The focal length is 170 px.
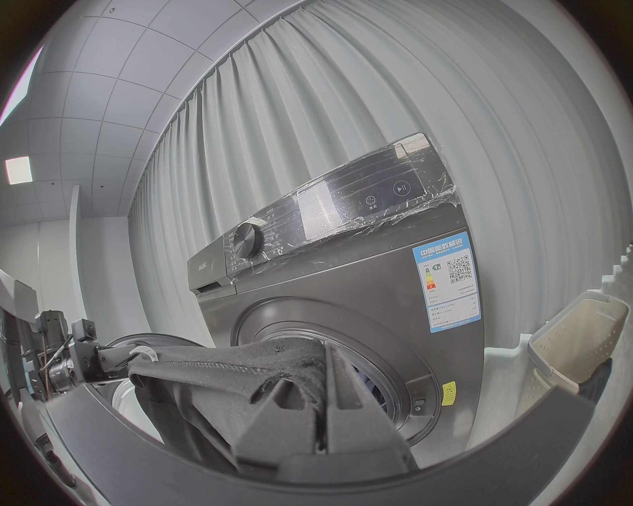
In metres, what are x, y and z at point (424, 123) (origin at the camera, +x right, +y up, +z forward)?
(0.466, 0.562, 0.563)

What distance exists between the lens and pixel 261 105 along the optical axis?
857 mm

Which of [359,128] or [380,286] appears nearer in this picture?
[380,286]

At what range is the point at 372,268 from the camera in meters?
0.20

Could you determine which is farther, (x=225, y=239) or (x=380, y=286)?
(x=225, y=239)

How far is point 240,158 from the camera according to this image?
38.74 inches

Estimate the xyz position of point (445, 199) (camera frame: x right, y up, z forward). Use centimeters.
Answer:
(13.7, 5.7, 15.4)

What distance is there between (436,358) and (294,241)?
256 millimetres

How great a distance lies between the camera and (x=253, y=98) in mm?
903

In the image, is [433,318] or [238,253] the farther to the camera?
[238,253]

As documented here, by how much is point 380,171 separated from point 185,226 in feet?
5.49

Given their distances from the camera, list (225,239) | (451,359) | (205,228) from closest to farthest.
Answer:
(451,359) < (225,239) < (205,228)

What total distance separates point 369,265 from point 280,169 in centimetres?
83.2

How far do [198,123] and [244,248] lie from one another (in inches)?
73.80

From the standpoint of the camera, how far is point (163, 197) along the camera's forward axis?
5.013 feet

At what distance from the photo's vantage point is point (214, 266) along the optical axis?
13.23 inches

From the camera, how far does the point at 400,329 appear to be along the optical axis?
0.20 metres

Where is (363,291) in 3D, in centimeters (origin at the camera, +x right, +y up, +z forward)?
(5.8, -5.0, 21.4)

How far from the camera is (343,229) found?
20.5cm

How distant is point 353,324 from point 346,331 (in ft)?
0.07

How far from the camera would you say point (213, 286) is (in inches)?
14.13

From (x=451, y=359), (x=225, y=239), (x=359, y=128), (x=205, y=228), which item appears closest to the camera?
(x=451, y=359)

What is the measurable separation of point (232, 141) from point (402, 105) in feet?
3.52
